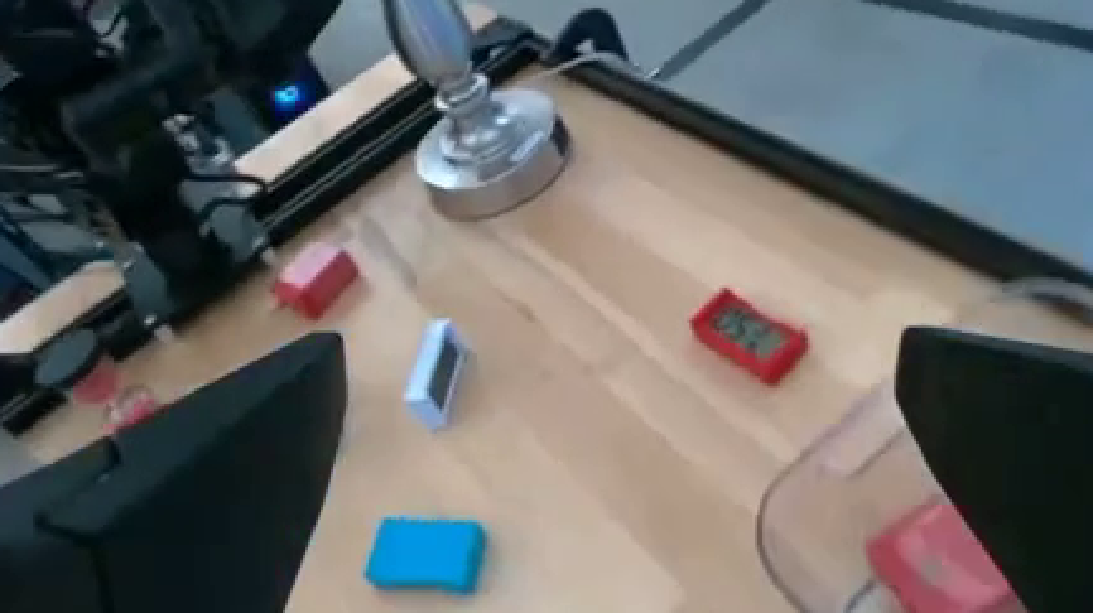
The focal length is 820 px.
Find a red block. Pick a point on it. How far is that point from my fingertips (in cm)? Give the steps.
Where the fingertips would meet: pixel (635, 367), depth ≈ 10.9 cm
Red block: pixel (319, 273), depth ≈ 63.8 cm
Forward = object depth - fingertip depth = 63.8 - 10.9 = 52.9 cm
Right of the fingertips ≈ -19.4 cm
Down from the fingertips ≈ 1.7 cm
Straight-line distance = sqrt(forward^2 + right^2 + down^2) = sqrt(52.9^2 + (-19.4)^2 + 1.7^2) = 56.4 cm
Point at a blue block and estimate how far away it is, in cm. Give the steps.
Location: (425, 556)
Opposite edges: (424, 586), (428, 521)
Apparent size = sqrt((428 - 424)^2 + (586 - 521)^2) = 65 px
True size ≈ 3.3 cm
Depth = focal length * true size / apparent size = 820 * 3.3 / 65 = 41.6 cm
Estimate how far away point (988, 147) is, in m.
1.64
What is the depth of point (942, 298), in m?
0.46
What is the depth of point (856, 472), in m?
0.41
